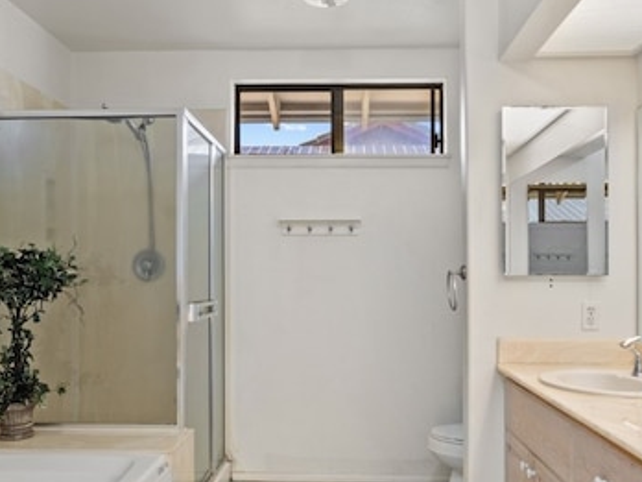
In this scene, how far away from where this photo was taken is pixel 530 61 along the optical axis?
237 cm

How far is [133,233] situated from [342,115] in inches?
57.5

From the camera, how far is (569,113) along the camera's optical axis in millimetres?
2336

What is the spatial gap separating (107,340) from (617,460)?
7.14 feet

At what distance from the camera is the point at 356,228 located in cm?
331

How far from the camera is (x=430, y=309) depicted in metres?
3.27

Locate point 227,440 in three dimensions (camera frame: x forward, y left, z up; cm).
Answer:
(328, 54, -118)

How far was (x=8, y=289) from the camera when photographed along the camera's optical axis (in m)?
2.28

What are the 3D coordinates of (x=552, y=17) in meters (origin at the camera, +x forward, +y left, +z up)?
(1.97, -0.78, 0.75)

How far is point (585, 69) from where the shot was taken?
2.36 metres

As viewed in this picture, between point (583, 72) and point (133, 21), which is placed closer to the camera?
point (583, 72)

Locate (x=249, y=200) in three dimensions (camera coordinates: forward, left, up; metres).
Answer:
(3.36, 0.41, 0.23)

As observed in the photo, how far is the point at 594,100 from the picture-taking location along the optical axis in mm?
2342

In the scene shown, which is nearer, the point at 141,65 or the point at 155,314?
the point at 155,314

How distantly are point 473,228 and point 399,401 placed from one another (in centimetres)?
136

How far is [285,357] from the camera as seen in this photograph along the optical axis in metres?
3.30

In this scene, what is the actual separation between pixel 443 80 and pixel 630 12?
148cm

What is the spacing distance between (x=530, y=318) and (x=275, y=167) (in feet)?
5.60

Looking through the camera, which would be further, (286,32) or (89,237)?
(286,32)

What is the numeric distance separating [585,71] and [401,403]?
1959 mm

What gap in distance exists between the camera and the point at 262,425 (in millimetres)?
3272
